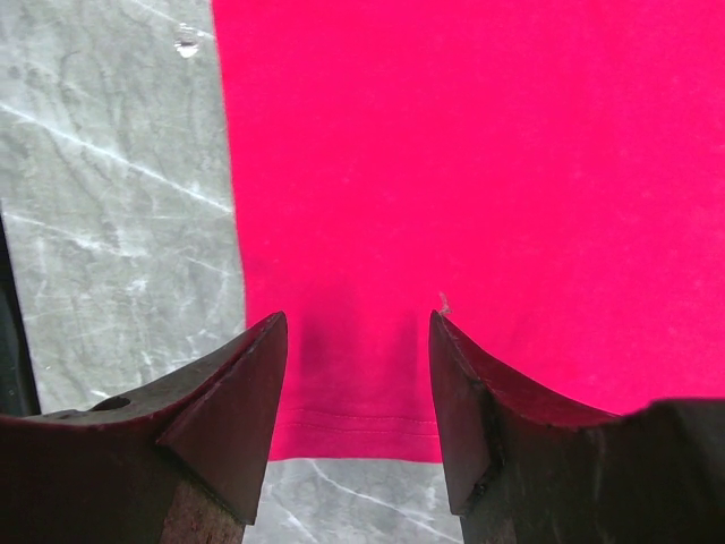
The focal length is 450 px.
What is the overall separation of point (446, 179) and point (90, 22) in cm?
13.1

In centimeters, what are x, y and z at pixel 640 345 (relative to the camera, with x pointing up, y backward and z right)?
(-3.1, -18.4, 11.2)

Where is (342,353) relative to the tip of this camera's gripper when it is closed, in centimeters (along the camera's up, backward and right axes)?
(-1.6, -3.4, -0.7)

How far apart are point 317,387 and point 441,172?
0.100 metres

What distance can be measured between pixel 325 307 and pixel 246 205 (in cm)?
4.9

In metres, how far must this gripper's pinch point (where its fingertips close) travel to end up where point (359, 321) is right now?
0.030

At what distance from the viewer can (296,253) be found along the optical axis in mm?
170

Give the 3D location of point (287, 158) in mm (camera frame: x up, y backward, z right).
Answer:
(40, -159, -30)

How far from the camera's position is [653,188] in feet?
0.538

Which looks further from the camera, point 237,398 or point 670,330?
point 670,330

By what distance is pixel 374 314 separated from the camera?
17.9 centimetres

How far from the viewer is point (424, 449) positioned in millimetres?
199

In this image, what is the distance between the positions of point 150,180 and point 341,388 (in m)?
0.110

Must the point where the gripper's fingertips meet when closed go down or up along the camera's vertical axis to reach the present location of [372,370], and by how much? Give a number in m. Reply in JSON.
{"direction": "down", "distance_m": 0.023}

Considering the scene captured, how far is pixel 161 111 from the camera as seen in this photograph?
0.505 feet

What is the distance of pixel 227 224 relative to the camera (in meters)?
0.167

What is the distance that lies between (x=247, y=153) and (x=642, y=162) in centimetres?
14.3

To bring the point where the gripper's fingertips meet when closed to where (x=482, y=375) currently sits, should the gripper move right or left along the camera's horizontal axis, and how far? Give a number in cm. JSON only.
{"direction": "right", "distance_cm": 2.8}

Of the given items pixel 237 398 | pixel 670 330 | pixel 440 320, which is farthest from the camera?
pixel 670 330

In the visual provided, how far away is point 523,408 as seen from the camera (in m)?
0.074

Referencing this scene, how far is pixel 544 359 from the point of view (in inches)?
7.33

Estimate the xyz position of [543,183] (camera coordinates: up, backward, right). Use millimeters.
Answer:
(32, -163, 63)

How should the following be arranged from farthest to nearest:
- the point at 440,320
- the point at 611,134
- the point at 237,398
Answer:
the point at 611,134, the point at 440,320, the point at 237,398

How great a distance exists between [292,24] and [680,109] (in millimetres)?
137

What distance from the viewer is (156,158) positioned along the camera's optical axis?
15.9cm

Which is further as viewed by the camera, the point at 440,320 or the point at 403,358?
the point at 403,358

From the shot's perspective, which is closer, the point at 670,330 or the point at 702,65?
the point at 702,65
